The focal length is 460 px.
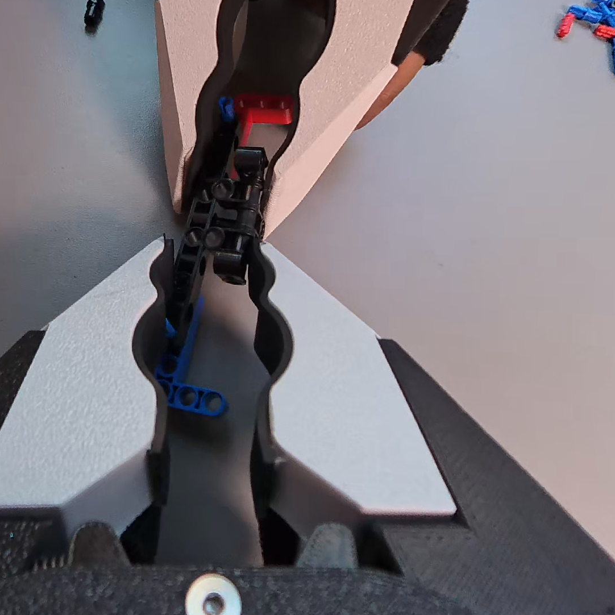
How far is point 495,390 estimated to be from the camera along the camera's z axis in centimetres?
18.4

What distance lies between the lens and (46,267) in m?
0.14

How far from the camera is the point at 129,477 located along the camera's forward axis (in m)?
0.07

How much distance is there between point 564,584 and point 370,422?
1.16 inches

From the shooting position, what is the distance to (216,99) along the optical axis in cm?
14.0

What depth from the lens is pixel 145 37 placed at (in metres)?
0.17

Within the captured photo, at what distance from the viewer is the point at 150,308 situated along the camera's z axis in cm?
9.6

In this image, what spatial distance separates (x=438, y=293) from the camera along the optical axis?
188 millimetres

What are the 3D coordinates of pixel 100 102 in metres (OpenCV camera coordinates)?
(-0.079, -0.078, 0.157)

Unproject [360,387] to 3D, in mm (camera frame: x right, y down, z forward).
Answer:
(8, 14, 86)

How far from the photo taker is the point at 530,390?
19.0cm

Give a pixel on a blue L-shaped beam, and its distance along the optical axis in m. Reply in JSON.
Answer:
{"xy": [185, 389], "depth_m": 0.136}
